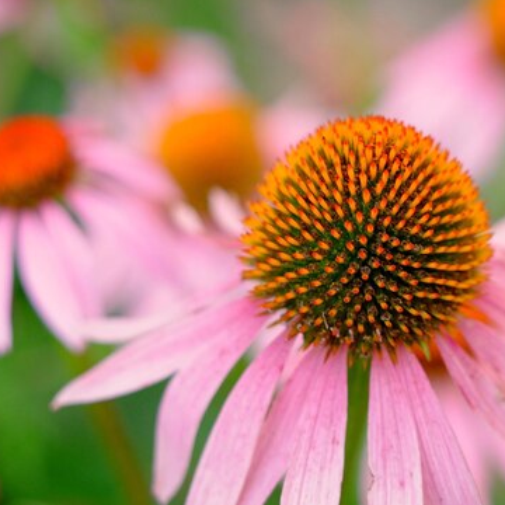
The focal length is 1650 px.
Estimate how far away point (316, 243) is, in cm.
24.2
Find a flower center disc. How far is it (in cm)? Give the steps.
Position in the image: (368, 237)
Endpoints: (247, 254), (486, 220)
Apparent size = sqrt((486 - 247)**2 + (254 - 220)**2) = 241 px
Actual size ~ 3.5 cm
Depth = focal length * actual size / apparent size = 1650 * 3.5 / 241 = 24.0 cm
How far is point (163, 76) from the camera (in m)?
0.526
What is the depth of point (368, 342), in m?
0.236
